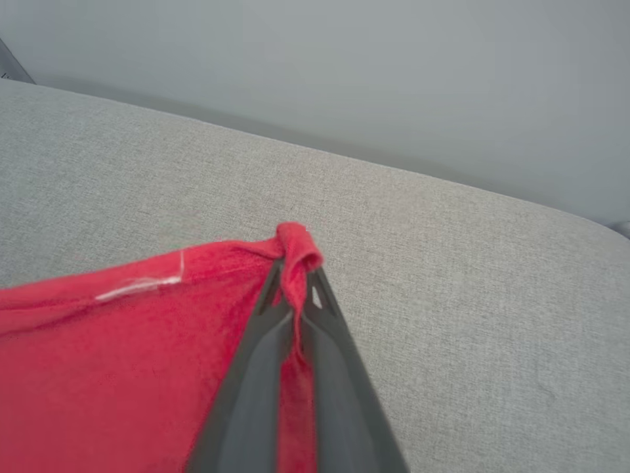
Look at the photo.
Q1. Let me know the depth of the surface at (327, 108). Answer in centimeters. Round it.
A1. 48 centimeters

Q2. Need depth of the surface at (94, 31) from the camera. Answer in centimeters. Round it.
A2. 47 centimeters

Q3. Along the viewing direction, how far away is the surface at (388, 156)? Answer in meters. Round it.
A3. 0.52 meters

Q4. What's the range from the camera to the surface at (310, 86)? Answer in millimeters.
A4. 450 millimeters

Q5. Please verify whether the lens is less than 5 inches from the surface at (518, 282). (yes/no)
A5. no

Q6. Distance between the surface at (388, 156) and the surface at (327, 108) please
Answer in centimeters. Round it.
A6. 12 centimeters

